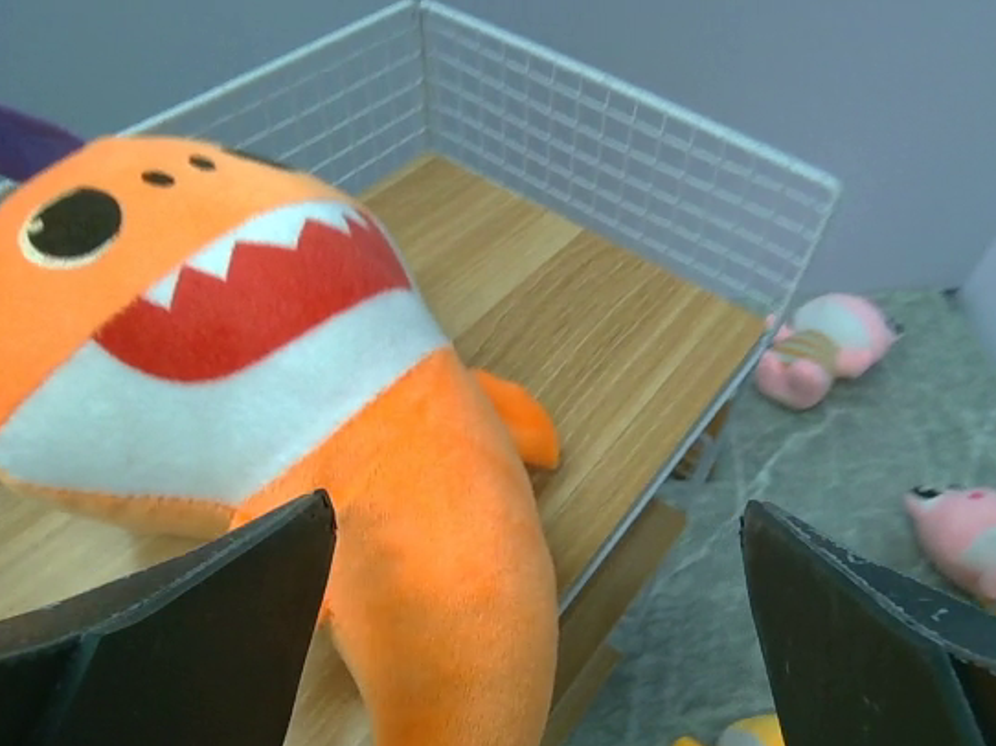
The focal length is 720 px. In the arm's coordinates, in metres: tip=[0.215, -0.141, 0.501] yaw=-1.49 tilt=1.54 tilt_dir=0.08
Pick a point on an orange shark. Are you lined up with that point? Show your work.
Orange shark: pixel (214, 346)
Where the gripper would land if lowered straight down: (521, 578)
Error right in the picture: about -0.075 m
Error up in the picture: about 0.033 m
Picture right, in the arm's axes = (cos(yaw), sin(yaw)) = (cos(-1.49), sin(-1.49)) = (0.081, -0.997)
Picture up, in the arm's axes = (-sin(yaw), cos(yaw)) = (0.997, 0.081)
Move = error right * picture right + error up * picture up = -0.075 * (0.081, -0.997) + 0.033 * (0.997, 0.081) = (0.027, 0.077) m
Target = tip + move = (0.215, -0.141) + (0.027, 0.077) = (0.242, -0.064) m
Distance to move = sqrt(0.027^2 + 0.077^2) = 0.082 m
Lined up (within 0.02 m)? 0.082 >= 0.02, so no
